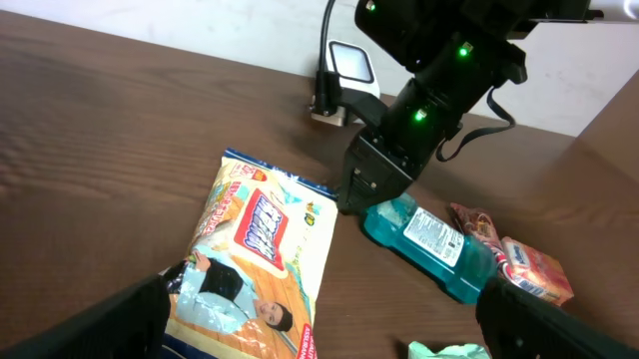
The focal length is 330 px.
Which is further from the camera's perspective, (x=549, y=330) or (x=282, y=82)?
(x=282, y=82)

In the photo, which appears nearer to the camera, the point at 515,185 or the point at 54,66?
the point at 54,66

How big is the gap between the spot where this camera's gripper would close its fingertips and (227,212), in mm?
176

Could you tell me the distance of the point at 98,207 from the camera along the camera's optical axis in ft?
0.882

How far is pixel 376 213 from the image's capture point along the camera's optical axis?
0.324 m

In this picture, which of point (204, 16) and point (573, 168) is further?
point (573, 168)

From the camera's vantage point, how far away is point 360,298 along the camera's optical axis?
28.6 cm

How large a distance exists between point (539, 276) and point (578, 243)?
20.8 centimetres

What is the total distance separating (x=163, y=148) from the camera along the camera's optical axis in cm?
34.9

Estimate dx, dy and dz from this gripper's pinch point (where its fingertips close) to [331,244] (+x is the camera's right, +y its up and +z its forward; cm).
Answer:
(1.1, -3.0, 22.7)

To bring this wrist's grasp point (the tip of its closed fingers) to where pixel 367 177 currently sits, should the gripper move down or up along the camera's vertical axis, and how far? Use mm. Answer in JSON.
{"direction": "up", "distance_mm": 37}

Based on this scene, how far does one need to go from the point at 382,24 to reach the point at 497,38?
0.086 metres

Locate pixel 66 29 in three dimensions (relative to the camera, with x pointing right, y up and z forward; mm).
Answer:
(-375, 222, 471)

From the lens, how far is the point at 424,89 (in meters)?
0.262

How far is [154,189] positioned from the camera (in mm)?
302

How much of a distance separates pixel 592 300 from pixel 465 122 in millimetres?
425

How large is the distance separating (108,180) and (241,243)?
155mm

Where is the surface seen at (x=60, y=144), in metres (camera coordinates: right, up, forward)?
(-0.250, 0.035, 0.307)

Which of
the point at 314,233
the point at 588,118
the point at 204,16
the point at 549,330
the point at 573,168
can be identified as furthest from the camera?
the point at 588,118

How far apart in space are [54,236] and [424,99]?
30.5cm

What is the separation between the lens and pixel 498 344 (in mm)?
83

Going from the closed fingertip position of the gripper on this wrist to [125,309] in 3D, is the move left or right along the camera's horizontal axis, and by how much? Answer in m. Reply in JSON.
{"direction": "left", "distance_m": 0.046}

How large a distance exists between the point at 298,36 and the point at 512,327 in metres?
0.577

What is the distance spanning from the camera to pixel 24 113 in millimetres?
321

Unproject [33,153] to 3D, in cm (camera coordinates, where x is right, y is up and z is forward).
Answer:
(-26.0, 2.5, 28.9)

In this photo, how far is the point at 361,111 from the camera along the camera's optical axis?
0.307m

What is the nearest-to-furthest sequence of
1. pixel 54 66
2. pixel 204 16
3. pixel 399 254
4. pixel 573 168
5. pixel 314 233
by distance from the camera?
pixel 314 233 → pixel 399 254 → pixel 54 66 → pixel 204 16 → pixel 573 168
